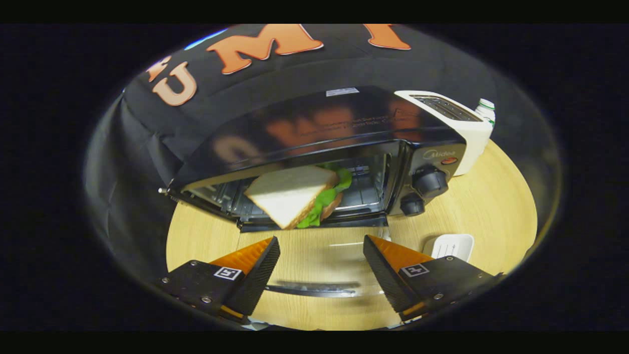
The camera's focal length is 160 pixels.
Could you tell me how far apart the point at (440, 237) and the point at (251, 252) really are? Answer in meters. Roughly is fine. 0.24
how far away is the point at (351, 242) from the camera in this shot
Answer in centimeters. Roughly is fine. 24
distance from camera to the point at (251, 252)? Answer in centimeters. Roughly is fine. 11
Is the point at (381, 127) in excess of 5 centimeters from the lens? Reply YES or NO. YES
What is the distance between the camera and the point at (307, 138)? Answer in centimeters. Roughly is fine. 14
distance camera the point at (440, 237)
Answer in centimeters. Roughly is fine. 16
